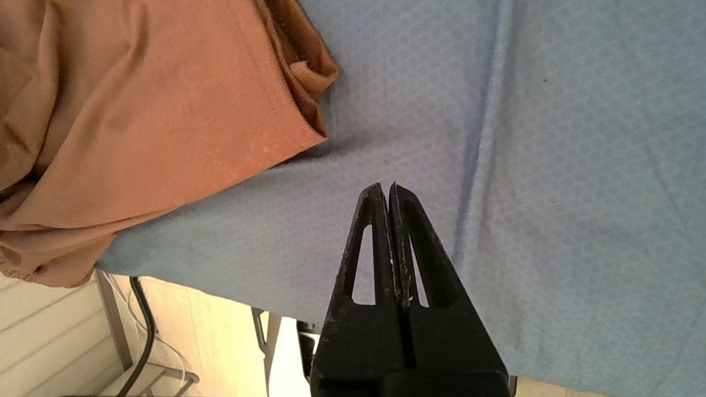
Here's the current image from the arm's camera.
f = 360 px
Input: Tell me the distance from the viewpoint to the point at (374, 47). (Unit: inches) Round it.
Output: 9 in
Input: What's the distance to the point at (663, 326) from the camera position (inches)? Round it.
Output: 9 in
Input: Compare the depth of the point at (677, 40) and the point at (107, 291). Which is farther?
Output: The point at (107, 291)
